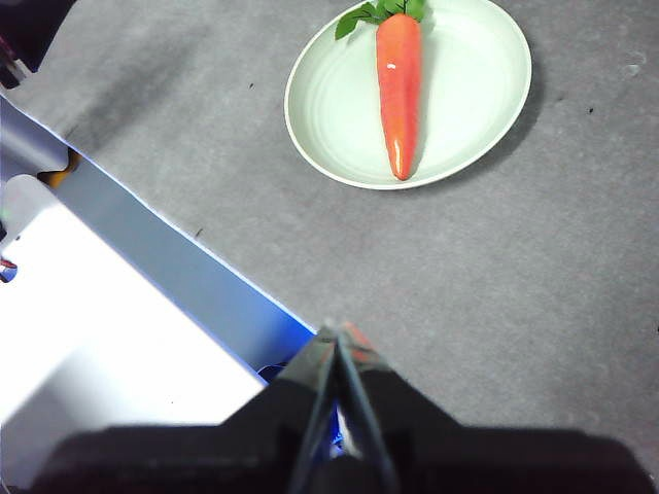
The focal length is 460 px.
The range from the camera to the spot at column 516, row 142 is 36 cm.
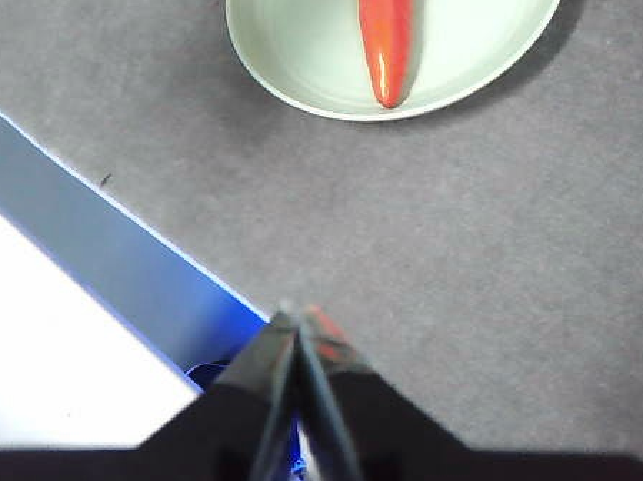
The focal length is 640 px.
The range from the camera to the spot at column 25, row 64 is 45 cm.
